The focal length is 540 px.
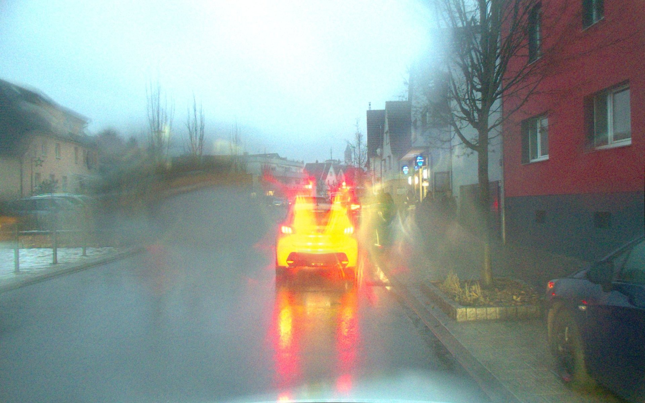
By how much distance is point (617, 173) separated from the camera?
35.4ft

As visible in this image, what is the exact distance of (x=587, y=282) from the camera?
403 centimetres

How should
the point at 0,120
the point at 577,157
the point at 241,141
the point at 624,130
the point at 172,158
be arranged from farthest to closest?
1. the point at 241,141
2. the point at 172,158
3. the point at 0,120
4. the point at 577,157
5. the point at 624,130

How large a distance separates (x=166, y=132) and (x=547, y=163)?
15654mm

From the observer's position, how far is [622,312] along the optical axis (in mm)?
3562

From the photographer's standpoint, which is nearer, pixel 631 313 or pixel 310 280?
pixel 631 313

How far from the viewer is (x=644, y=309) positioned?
11.1 ft

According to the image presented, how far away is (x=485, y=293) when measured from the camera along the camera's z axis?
773 cm

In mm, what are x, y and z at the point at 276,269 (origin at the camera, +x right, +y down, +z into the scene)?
(-1000, 1335, 10605)

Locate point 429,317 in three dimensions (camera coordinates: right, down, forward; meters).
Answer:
(1.35, 1.50, 7.20)

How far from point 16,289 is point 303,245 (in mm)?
4970

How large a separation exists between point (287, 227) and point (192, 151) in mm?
20049

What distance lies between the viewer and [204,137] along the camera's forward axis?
29.1 m

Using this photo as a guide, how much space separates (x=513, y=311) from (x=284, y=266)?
15.7ft

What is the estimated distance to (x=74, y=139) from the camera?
49.6 meters

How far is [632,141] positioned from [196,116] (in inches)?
907

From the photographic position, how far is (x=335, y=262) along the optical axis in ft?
34.3

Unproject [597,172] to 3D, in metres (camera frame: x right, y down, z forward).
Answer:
(5.74, -0.53, 11.55)

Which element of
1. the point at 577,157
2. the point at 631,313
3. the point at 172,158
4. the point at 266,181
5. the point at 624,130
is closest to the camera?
the point at 631,313

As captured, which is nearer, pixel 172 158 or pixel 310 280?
pixel 310 280

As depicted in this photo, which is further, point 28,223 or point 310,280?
point 28,223

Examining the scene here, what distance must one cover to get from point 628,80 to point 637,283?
27.5 ft

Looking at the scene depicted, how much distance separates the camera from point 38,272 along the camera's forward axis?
11.0m
